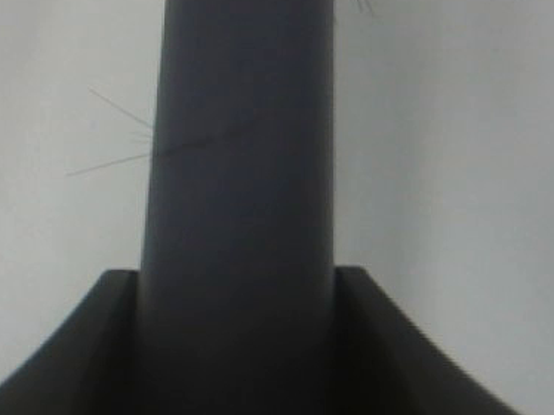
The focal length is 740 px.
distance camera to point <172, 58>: 4 in
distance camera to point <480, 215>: 12 in
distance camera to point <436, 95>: 12 in
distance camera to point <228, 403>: 4 in
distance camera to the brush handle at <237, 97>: 4 in
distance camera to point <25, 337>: 11 in
